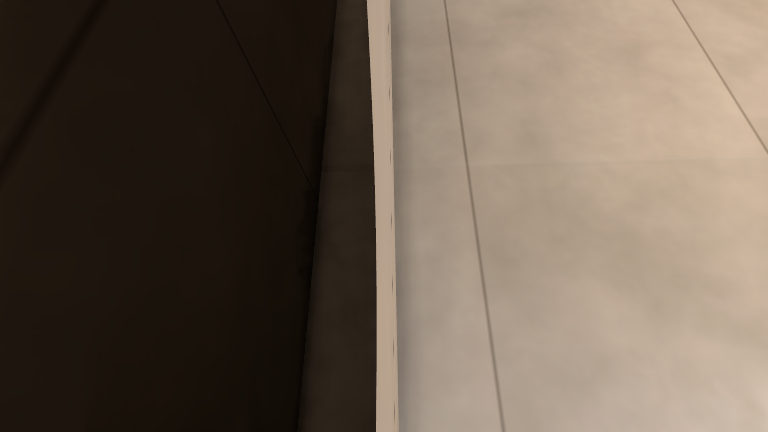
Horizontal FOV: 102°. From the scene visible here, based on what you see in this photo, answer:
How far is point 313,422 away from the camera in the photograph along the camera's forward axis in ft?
1.522

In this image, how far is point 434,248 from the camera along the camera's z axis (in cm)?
56.8

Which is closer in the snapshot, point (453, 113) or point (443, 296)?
point (443, 296)

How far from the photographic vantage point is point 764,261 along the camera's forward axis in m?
0.534

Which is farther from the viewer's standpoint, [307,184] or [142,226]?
[307,184]

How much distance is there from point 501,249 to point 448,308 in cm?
14.6

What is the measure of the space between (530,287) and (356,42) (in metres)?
0.712

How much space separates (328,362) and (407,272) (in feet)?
0.638

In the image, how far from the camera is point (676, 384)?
1.525 ft

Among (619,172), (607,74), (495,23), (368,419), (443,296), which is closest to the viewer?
(368,419)

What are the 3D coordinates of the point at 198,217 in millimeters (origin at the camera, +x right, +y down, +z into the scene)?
(-143, 1, 240)

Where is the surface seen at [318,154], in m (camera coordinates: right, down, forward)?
(-0.132, -0.124, 0.626)

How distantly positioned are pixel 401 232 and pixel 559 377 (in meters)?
0.337

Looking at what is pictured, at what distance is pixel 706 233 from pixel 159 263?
0.807m

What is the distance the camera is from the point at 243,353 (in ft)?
1.001

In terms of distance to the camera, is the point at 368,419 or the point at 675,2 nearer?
the point at 368,419

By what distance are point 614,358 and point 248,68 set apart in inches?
25.38

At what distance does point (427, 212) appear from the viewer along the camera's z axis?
0.599 meters

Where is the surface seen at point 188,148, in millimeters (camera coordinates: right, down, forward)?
(-144, -50, 230)

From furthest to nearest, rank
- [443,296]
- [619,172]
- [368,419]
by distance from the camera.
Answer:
[619,172], [443,296], [368,419]

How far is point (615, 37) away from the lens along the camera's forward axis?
30.56 inches

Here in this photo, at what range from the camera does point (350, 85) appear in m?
0.746

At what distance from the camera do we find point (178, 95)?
0.722 ft
